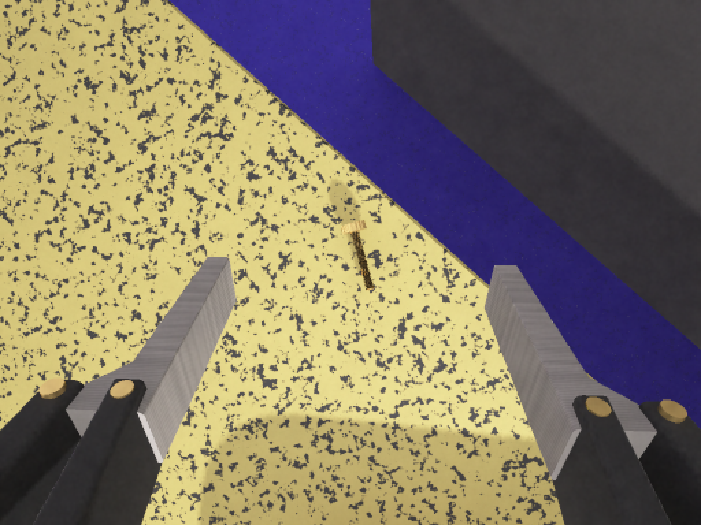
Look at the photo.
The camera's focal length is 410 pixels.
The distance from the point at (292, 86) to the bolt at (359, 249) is 34.4 inches.
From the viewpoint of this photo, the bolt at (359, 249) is 9.2 inches away.
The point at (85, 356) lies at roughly 10.1 inches from the camera.
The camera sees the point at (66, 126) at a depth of 10.0 inches.
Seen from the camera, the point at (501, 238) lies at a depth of 37.5 inches.
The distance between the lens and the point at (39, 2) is 10.0 inches.
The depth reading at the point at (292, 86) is 38.8 inches.
